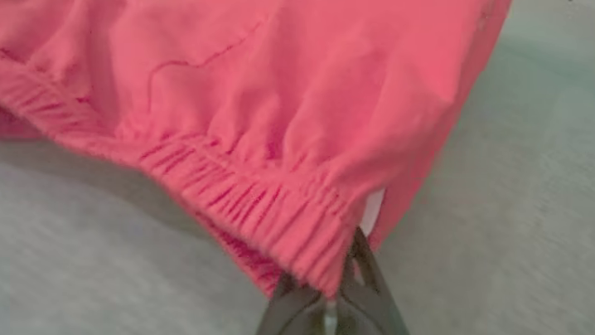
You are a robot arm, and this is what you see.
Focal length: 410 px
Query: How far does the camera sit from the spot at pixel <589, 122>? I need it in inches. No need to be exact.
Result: 9 inches
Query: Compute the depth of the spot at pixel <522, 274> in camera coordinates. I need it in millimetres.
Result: 150 millimetres
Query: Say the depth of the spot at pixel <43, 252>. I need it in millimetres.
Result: 140 millimetres
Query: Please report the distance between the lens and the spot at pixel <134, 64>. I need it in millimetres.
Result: 181 millimetres
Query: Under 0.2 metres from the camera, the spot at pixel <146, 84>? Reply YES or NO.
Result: YES
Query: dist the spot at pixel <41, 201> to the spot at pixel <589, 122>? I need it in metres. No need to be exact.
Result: 0.29 metres
